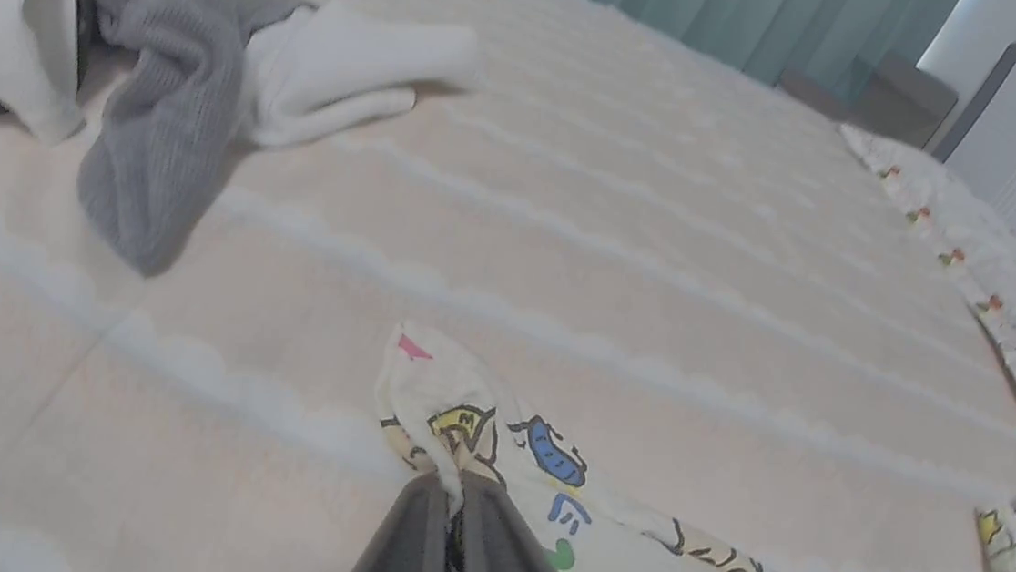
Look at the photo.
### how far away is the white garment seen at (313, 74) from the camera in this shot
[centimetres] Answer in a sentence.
The camera is separated from the white garment seen at (313, 74) by 25.2 cm.

